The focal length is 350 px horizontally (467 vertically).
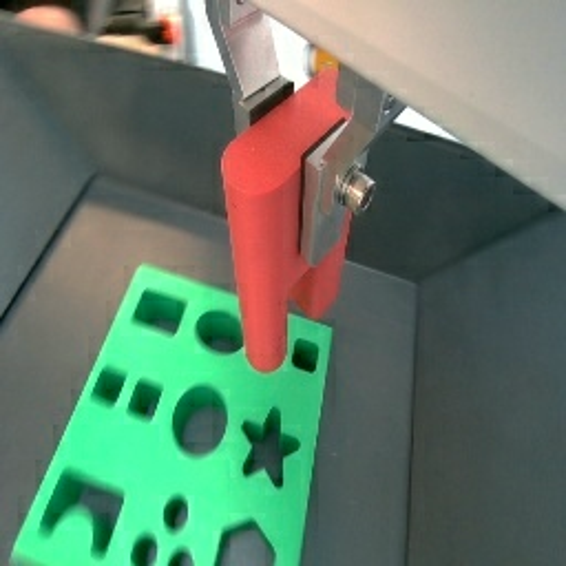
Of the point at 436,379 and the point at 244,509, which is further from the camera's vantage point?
the point at 436,379

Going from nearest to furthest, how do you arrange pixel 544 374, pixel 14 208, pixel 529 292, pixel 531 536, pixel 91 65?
pixel 531 536 → pixel 544 374 → pixel 529 292 → pixel 91 65 → pixel 14 208

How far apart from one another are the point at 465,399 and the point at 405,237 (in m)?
0.16

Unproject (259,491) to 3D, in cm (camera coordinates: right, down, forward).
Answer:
(-1.5, 13.9, 30.5)

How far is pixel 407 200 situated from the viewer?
40.6cm

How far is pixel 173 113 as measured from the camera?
0.42 meters

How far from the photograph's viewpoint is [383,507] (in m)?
0.35

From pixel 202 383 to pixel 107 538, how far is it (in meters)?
0.13

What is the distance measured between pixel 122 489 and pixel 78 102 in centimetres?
37.3

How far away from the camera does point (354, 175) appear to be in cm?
11.5

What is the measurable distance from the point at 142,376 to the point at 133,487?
0.08 metres

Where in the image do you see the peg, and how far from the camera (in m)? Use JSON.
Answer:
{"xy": [261, 244], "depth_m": 0.130}

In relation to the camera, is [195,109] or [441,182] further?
[195,109]

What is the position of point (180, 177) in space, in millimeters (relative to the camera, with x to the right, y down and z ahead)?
(-134, -110, 480)

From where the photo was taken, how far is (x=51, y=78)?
0.44 meters

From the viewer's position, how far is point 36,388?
382mm

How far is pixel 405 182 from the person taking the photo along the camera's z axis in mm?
395

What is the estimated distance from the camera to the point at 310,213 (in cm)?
12.6
